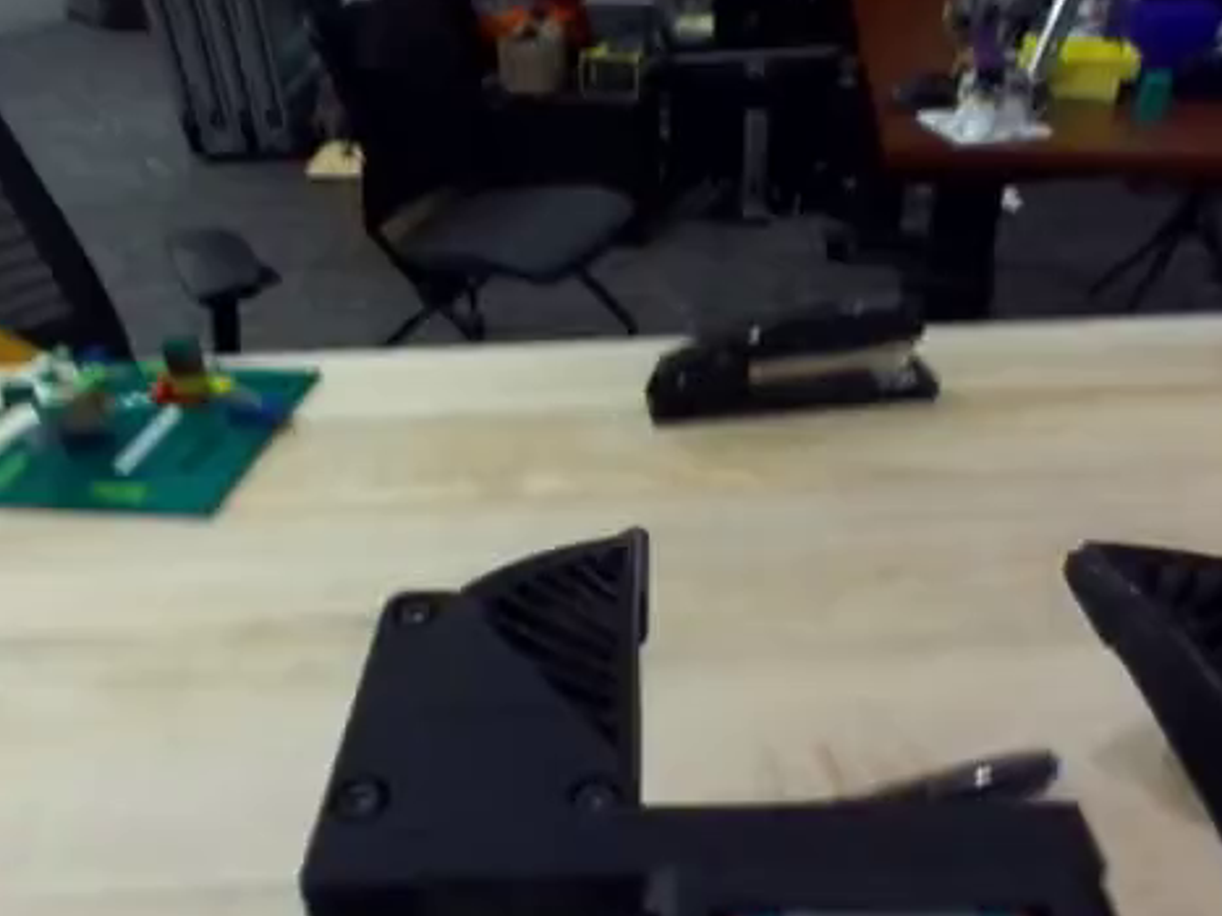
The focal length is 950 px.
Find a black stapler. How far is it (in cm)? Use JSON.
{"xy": [812, 359], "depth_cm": 58.0}
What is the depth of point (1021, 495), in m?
0.486
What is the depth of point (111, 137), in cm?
332.7
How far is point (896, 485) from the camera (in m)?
0.496
